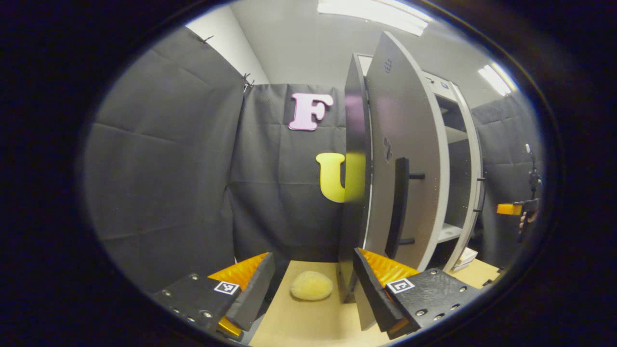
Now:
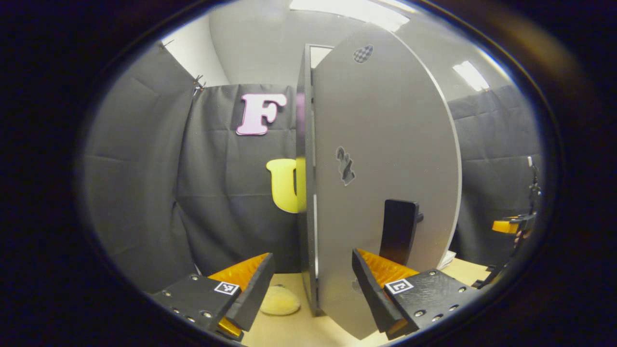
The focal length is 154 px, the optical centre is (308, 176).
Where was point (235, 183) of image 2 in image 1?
[287, 172]
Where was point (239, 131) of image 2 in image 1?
[291, 126]
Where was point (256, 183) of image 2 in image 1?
[306, 173]
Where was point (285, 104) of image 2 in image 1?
[332, 104]
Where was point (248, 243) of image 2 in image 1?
[292, 228]
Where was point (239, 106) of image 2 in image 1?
[290, 103]
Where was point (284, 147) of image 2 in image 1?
[332, 143]
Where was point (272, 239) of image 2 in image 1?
[315, 226]
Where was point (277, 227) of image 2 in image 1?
[322, 215]
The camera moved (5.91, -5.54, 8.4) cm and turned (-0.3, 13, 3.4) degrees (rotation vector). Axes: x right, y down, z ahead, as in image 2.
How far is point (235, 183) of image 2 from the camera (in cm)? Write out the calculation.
In image 1: (287, 172)
Lens distortion: too large to triangulate
Estimated depth ≈ 69.3 cm
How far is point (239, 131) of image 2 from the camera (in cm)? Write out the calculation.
In image 1: (291, 126)
Lens distortion: too large to triangulate
Estimated depth ≈ 74.4 cm
